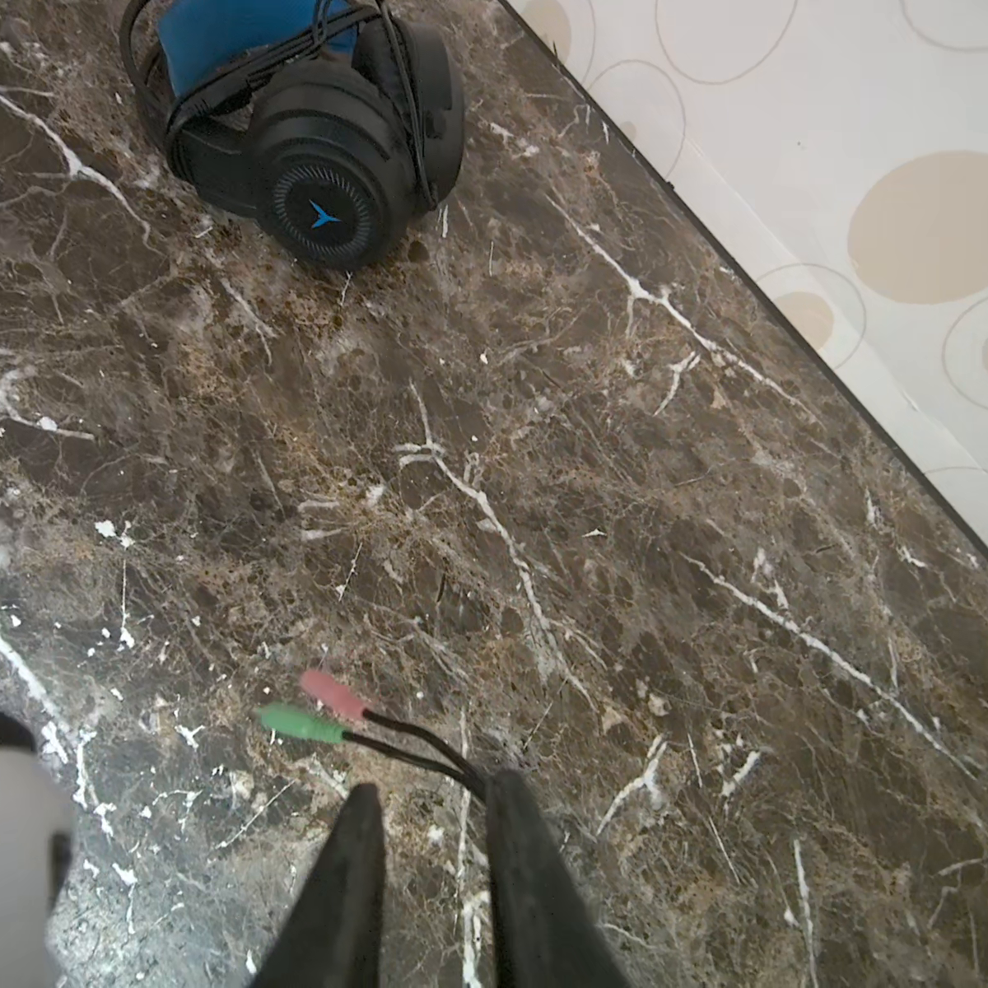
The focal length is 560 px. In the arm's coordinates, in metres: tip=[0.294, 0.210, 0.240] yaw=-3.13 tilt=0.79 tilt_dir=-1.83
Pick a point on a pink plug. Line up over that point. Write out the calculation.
Pink plug: at (320, 687)
Spot straight below the gripper: (325, 708)
Gap right in the image ≈ -0.003 m
Gap up in the image ≈ 0.010 m
Image right, in the arm's axes = (cos(yaw), sin(yaw)) = (cos(-3.13), sin(-3.13)) = (-1.000, -0.012)
Image up, in the arm's axes = (-sin(yaw), cos(yaw)) = (0.012, -1.000)
Move = gap right × image right + gap up × image up = -0.003 × (-1.000, -0.012) + 0.010 × (0.012, -1.000) = (0.003, -0.010) m
Target = tip + move = (0.294, 0.210) + (0.003, -0.010) = (0.297, 0.200) m
Length of the move = √(0.003² + (-0.010)²) = 0.010 m
Lined up before the move (within 0.02 m)? 0.010 < 0.02, so yes
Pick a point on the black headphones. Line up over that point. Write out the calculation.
Black headphones: at (342, 159)
Spot straight below the gripper: (325, 708)
Gap right in the image ≈ -0.011 m, ignoring height (the point only appears right of the landing spot because of the viewpoint)
Gap up in the image ≈ 0.260 m
Image right, in the arm's axes = (cos(yaw), sin(yaw)) = (cos(-3.13), sin(-3.13)) = (-1.000, -0.012)
Image up, in the arm's axes = (-sin(yaw), cos(yaw)) = (0.012, -1.000)
Move = gap right × image right + gap up × image up = -0.011 × (-1.000, -0.012) + 0.260 × (0.012, -1.000) = (0.014, -0.260) m
Target = tip + move = (0.294, 0.210) + (0.014, -0.260) = (0.308, -0.050) m
Length of the move = √(0.014² + (-0.260)²) = 0.260 m
Lined up before the move (within 0.02 m)? 0.260 ≥ 0.02, so no
